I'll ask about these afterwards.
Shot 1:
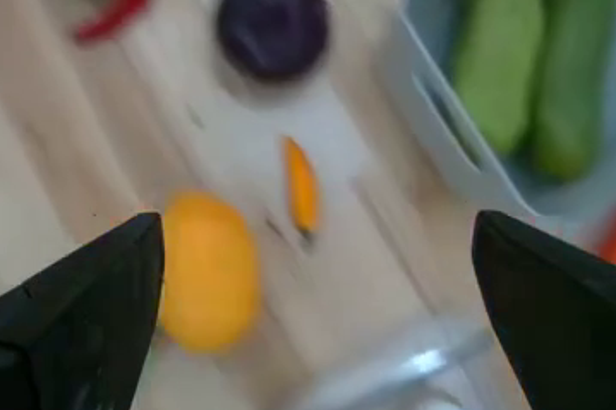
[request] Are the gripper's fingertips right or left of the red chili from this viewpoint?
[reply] Right.
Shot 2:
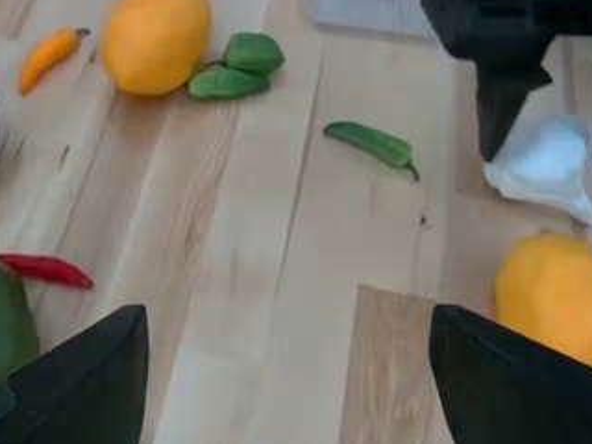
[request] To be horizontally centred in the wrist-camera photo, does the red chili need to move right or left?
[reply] Right.
